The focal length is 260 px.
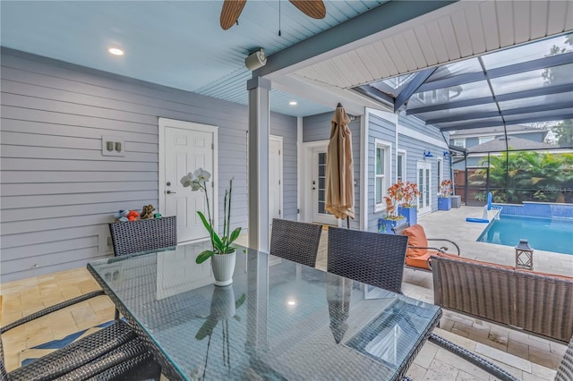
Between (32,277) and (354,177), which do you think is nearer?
(32,277)

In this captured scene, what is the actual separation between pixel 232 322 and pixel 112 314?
2.02 meters

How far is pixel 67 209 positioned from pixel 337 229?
11.6ft

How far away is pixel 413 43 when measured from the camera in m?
2.77

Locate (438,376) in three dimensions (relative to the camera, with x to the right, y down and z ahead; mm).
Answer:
(938, 1149, 1610)

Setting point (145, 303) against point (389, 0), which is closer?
point (145, 303)

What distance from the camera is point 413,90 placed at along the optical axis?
4582 millimetres

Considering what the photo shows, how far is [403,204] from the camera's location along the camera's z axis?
20.4 feet

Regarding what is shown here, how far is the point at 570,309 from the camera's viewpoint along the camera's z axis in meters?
1.51

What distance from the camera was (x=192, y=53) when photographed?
10.1 feet

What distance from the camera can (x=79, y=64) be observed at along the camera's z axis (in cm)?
340

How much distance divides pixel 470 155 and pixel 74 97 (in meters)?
14.0

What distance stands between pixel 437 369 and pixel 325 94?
374cm

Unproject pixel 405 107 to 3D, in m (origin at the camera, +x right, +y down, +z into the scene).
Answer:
(2.80, -1.95, 6.14)

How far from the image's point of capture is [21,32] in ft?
8.70

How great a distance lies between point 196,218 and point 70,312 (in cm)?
234

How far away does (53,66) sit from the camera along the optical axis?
10.6 ft

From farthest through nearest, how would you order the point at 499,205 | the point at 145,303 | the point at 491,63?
the point at 499,205 > the point at 491,63 > the point at 145,303

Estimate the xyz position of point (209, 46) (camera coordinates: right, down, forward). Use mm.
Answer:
(-850, -1606, 2893)

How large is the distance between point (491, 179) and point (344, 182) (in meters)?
10.5

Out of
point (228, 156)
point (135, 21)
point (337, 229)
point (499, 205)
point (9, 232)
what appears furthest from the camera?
point (499, 205)

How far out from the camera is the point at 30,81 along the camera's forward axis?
122 inches

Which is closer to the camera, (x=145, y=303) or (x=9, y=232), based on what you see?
(x=145, y=303)
